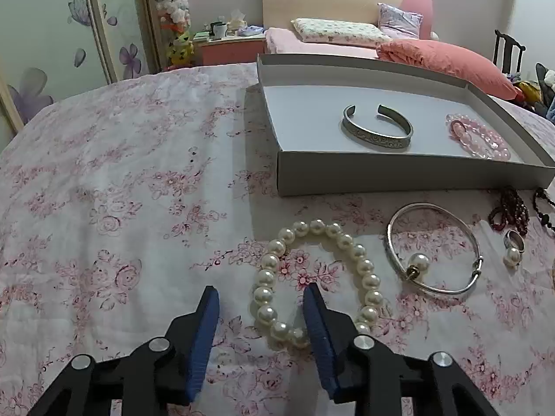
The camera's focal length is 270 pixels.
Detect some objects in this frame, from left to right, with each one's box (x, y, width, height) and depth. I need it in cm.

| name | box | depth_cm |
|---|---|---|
| white pearl bracelet | [253, 219, 131, 130] | 12.0 |
| white patterned pillow | [291, 18, 100, 30] | 140.7 |
| silver cuff bracelet | [342, 105, 71, 43] | 20.0 |
| white patterned pillow | [378, 3, 45, 36] | 149.2 |
| silver bangle with pearl | [386, 202, 98, 94] | 12.6 |

